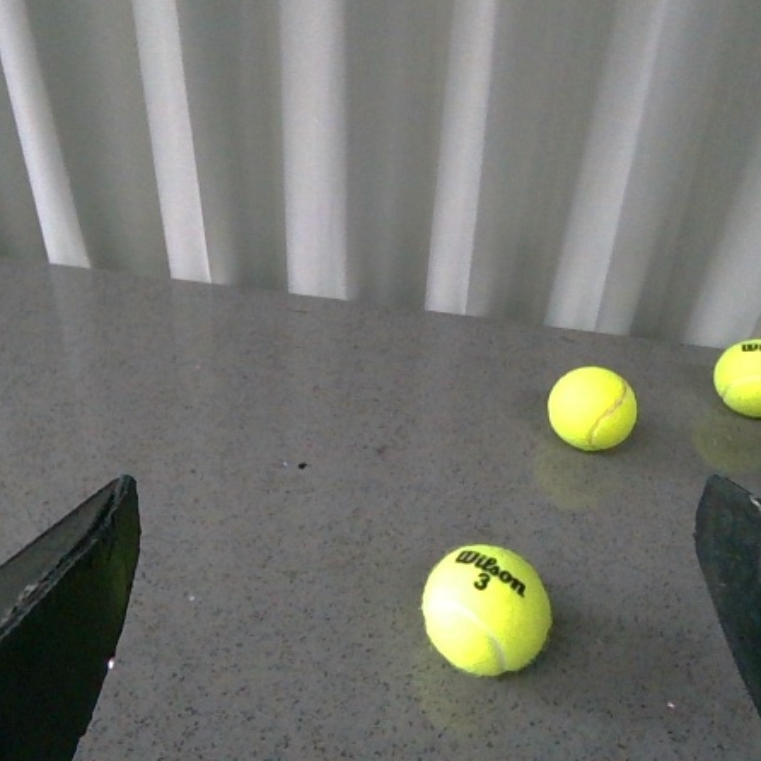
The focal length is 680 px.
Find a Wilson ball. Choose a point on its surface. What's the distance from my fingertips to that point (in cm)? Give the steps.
Where the fingertips would meet: pixel (408, 505), depth ≈ 10.2 cm
Wilson ball: pixel (483, 598), depth ≈ 35.5 cm
Forward = object depth − fingertip depth = 35.5 − 10.2 = 25.3 cm
Right of the fingertips ≈ 6.1 cm
Down from the fingertips ≈ 10.2 cm
Distance = √(forward² + right² + down²) = √(25.3² + 6.1² + 10.2²) = 28.0 cm
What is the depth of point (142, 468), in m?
0.511
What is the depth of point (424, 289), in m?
0.742
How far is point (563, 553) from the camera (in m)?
0.453
